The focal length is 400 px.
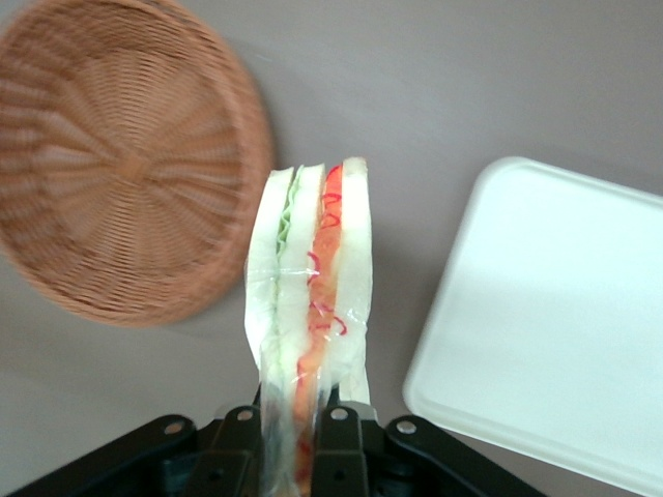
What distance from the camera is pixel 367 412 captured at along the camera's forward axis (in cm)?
12.5

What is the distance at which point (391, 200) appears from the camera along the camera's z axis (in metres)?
0.378

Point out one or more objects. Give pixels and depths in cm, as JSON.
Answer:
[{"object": "sandwich", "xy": [309, 300], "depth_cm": 13.5}]

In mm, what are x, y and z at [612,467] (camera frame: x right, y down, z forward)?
(271, 208, 390)

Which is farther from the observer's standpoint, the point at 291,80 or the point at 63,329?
the point at 63,329

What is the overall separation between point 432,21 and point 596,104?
157mm

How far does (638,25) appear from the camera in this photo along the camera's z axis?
0.326 meters

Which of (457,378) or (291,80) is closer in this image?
(291,80)

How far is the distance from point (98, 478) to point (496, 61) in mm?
387

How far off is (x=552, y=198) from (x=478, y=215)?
65 millimetres

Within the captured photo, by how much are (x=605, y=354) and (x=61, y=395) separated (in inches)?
23.05

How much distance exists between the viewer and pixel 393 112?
14.33 inches

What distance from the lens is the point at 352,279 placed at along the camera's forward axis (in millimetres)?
138

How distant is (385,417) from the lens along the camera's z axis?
41.8cm

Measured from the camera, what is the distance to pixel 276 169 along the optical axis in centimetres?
38.7

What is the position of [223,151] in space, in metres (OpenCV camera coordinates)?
(-0.104, -0.095, 0.374)

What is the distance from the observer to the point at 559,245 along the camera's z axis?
362 millimetres

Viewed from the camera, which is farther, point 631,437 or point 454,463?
point 631,437
